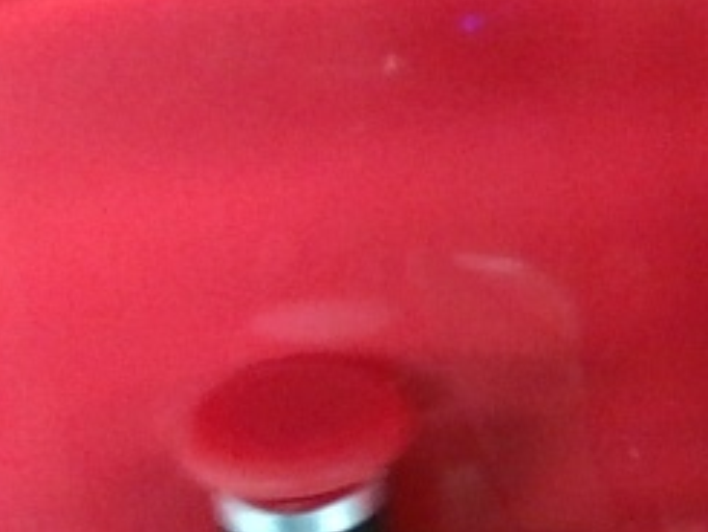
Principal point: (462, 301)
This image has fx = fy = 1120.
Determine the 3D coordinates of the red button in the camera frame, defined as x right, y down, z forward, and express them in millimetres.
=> (-27, 23, 203)
